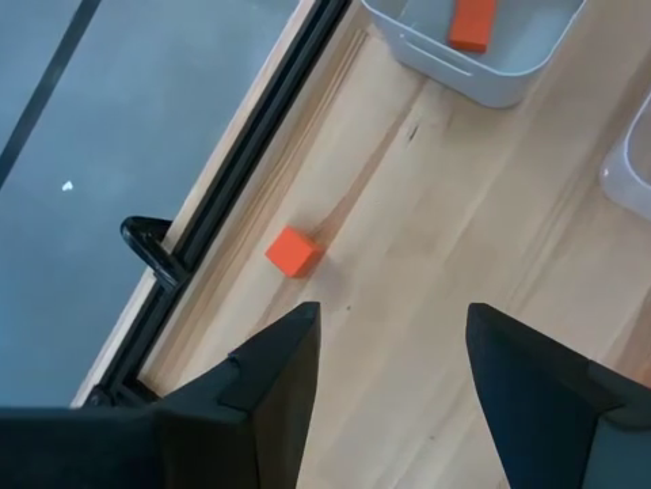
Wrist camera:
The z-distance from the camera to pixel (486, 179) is 0.339 metres.
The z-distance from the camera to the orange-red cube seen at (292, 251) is 0.354 metres.
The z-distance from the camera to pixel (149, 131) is 1.495 metres.
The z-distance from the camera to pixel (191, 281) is 0.409 metres.
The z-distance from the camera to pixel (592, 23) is 0.323 metres.
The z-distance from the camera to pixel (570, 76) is 0.325 metres.
